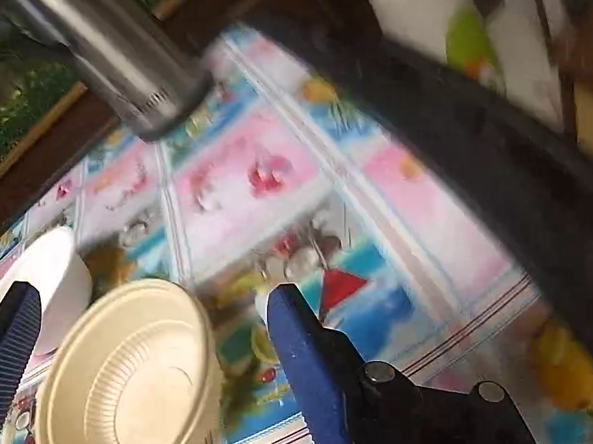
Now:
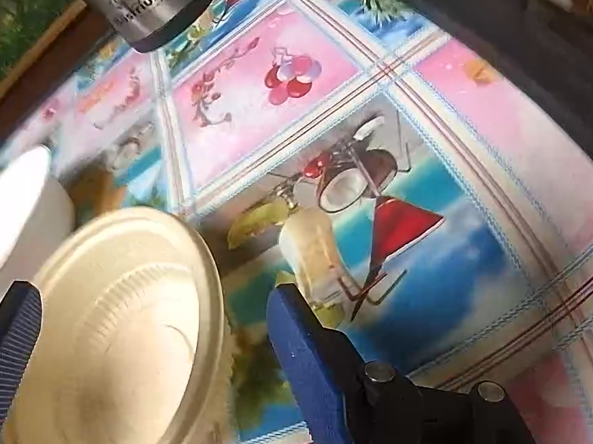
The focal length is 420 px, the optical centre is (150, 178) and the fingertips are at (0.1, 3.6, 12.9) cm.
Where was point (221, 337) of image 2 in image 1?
[212, 371]
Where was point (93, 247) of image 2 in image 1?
[112, 310]
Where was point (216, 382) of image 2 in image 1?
[207, 401]
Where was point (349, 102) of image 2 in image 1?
[311, 196]
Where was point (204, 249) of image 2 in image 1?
[200, 307]
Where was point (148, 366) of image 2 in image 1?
[156, 396]
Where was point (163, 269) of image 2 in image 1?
[168, 325]
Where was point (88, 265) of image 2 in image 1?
[108, 324]
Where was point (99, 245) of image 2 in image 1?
[117, 309]
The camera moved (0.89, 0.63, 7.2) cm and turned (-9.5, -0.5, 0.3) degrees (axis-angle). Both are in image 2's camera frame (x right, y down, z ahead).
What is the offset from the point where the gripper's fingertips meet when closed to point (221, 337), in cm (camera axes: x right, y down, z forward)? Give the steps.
In image 1: (212, 371)
Lens distortion: too large to triangulate
Depth by eye ~ 13.1 cm
Right of the camera ~ 2.4 cm
Down from the camera ~ 5.3 cm
From the fingertips = (right, down, depth) - fingertips = (2.4, 5.3, 13.1) - (0.1, 3.6, 12.9) = (2.3, 1.7, 0.2) cm
Would the fingertips close on that exact spot? maybe
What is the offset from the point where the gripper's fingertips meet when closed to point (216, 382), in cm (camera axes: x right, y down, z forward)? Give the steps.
In image 1: (207, 401)
Lens distortion: too large to triangulate
Depth by eye ~ 12.6 cm
Right of the camera ~ 2.2 cm
Down from the camera ~ 6.7 cm
From the fingertips = (right, down, depth) - fingertips = (2.2, 6.7, 12.6) - (0.1, 3.6, 12.9) = (2.1, 3.1, -0.3) cm
Would the fingertips close on that exact spot? no
